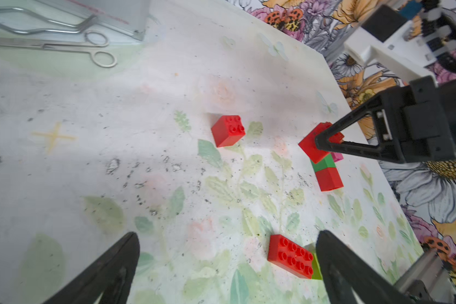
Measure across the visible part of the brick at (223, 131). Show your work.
True span ~ 4.8 cm
Opposite edges: (213, 135), (242, 125)
Span in pixels = sqrt((242 - 213)**2 + (135 - 125)**2) = 31 px
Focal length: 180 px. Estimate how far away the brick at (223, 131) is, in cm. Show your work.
Distance = focal length * true span / span in pixels = 180 * 4.8 / 31 = 27.9 cm
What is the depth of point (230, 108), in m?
0.338
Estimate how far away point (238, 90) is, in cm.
37.3
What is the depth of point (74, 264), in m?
0.155
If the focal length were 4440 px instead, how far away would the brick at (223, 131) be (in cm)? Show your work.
Distance = focal length * true span / span in pixels = 4440 * 4.8 / 31 = 687.5 cm
